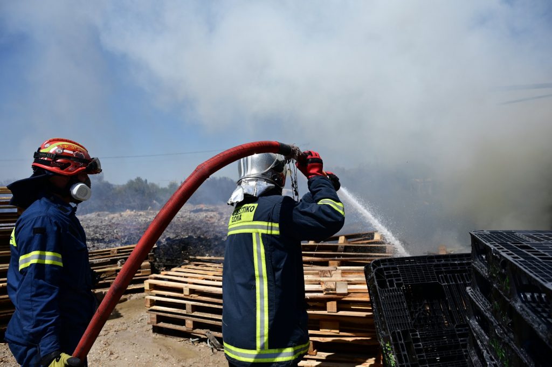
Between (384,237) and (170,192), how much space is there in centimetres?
1604

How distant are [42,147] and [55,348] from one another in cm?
134

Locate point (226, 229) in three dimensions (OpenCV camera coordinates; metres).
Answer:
(-1.68, 1.56, 11.91)

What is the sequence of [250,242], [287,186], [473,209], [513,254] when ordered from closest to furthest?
[513,254]
[250,242]
[287,186]
[473,209]

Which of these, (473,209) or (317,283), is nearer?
(317,283)

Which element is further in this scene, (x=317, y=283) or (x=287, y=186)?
(x=317, y=283)

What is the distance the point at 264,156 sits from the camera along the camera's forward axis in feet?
8.55

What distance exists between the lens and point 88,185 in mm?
2660

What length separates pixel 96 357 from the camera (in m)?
4.68

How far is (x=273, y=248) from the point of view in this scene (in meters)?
2.29

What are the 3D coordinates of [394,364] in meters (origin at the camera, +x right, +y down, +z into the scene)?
(0.78, 1.18, 2.31)

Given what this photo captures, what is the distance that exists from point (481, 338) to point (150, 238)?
1.81 m

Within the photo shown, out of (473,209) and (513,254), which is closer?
(513,254)

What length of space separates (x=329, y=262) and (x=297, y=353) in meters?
3.46

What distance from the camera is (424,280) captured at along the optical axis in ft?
8.83

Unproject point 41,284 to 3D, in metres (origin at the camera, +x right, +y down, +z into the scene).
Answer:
(-1.35, 0.58, 2.03)

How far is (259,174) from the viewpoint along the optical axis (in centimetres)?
257

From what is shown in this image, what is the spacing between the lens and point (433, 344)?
2416 mm

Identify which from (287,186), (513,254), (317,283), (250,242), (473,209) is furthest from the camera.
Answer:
(473,209)

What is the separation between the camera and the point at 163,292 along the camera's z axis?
5.30m

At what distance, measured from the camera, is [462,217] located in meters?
13.0

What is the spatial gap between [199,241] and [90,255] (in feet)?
9.04

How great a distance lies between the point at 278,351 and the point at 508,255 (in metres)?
1.38
